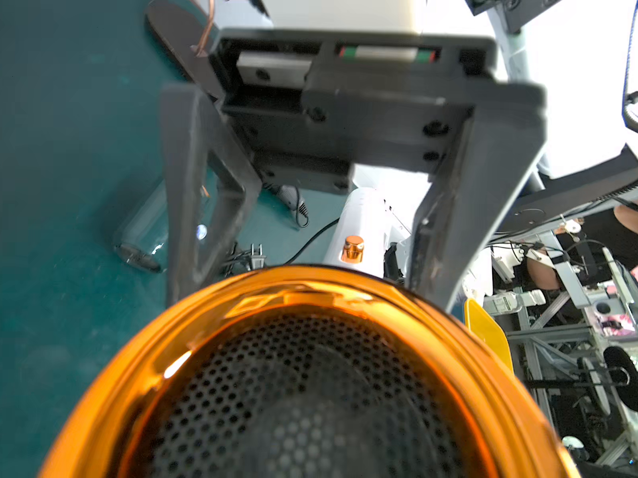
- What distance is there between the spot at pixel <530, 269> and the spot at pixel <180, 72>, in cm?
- 149.8 centimetres
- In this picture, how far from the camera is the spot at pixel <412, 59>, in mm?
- 83 millimetres
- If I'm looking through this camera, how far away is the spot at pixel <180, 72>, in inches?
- 18.8 inches
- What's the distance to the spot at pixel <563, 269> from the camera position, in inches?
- 28.7 inches
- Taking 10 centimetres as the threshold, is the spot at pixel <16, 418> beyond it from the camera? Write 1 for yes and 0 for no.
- 1
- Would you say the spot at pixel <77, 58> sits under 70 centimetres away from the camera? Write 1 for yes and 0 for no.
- 1
